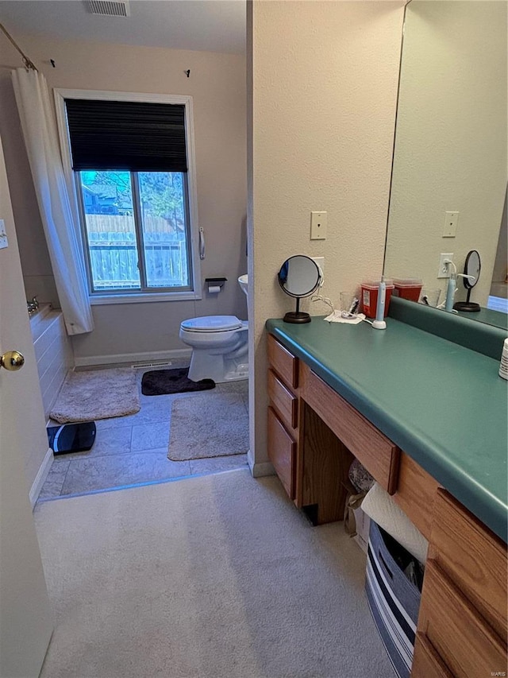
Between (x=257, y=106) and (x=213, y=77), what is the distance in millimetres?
2070

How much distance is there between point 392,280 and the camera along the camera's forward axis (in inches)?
68.9

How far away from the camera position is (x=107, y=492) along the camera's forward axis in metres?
1.86

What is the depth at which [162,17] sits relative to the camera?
2.51m

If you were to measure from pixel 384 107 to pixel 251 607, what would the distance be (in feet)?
6.55

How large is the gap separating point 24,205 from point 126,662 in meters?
3.18

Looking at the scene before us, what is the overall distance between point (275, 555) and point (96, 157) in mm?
3145

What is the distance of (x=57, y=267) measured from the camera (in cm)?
304

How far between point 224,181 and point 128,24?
123 cm

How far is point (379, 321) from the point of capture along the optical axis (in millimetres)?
1566

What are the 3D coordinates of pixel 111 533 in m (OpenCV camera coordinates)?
(-0.61, 0.83, 1.62)

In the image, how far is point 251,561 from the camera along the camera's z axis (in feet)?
4.84

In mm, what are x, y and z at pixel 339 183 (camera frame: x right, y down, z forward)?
(368, -671, 1635)

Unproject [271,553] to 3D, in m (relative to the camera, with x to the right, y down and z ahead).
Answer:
(0.07, 0.85, 1.51)

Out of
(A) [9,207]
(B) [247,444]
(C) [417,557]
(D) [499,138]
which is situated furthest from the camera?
(B) [247,444]

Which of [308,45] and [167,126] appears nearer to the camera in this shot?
[308,45]

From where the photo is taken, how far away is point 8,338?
1.65 metres

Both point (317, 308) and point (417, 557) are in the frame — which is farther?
point (317, 308)

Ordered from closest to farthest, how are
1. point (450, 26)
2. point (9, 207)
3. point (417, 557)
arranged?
point (417, 557) < point (450, 26) < point (9, 207)

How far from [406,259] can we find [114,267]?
2.67 metres

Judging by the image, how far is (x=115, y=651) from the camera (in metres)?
1.17

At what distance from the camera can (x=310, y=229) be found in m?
1.66

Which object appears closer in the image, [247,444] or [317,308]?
[317,308]
